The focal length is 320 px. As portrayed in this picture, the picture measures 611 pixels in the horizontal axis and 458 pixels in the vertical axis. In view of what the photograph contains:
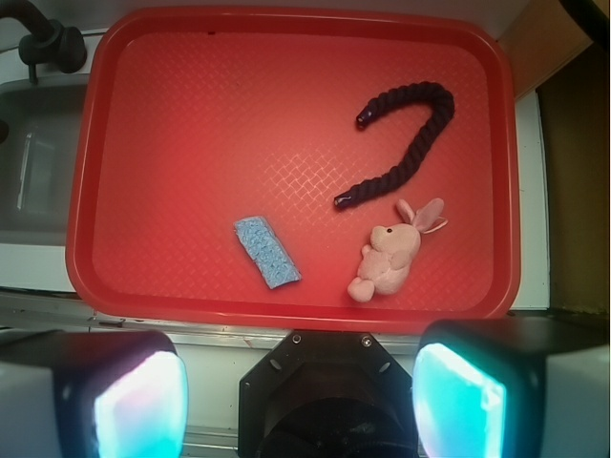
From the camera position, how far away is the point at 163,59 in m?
0.30

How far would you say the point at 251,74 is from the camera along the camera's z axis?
0.997 ft

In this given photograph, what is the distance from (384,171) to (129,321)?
0.27 metres

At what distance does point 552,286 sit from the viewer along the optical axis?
286 millimetres

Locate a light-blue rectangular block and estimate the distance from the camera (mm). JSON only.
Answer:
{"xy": [266, 251], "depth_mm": 268}

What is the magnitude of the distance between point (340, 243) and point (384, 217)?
0.158 ft

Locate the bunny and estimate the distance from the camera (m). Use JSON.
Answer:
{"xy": [393, 251], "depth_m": 0.258}

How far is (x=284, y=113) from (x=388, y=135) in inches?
3.98

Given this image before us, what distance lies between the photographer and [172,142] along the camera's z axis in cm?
29.8

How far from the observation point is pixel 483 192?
0.29m

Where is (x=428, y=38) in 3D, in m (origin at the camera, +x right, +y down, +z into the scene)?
(0.140, -0.198, 0.305)

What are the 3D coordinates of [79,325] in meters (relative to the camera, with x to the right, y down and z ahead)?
(-0.197, 0.086, 0.283)

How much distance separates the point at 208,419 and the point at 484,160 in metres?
0.35

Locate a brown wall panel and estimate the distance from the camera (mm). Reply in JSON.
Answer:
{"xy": [573, 190], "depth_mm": 269}

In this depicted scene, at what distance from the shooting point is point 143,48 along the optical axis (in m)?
0.31

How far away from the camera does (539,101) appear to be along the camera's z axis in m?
0.30

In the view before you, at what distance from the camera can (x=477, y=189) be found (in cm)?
29.5
